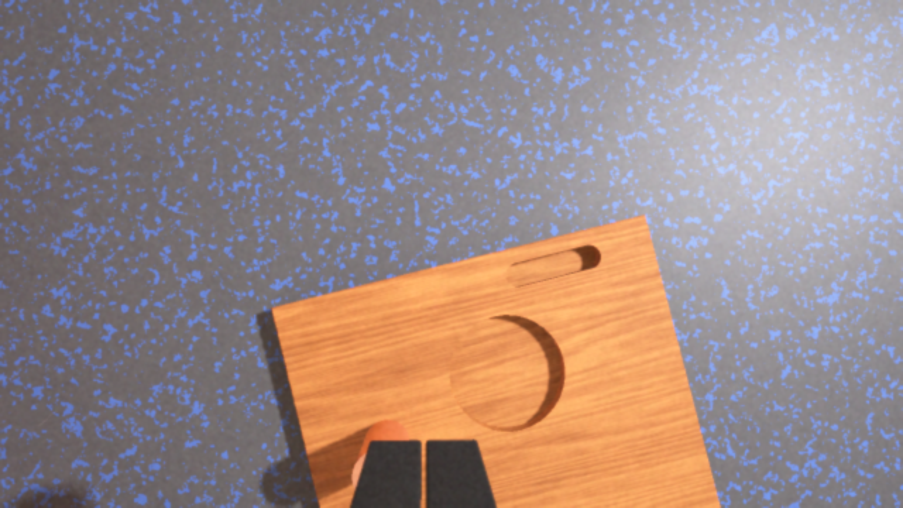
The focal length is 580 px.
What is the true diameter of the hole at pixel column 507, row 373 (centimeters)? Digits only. 4.9
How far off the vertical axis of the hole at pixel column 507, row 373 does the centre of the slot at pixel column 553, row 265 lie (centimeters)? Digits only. 4.9
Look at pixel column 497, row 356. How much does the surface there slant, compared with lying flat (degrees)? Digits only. 0
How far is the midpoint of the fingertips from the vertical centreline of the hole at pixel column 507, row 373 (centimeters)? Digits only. 3.6
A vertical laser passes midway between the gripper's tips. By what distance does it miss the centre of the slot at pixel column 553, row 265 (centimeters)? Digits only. 6.6
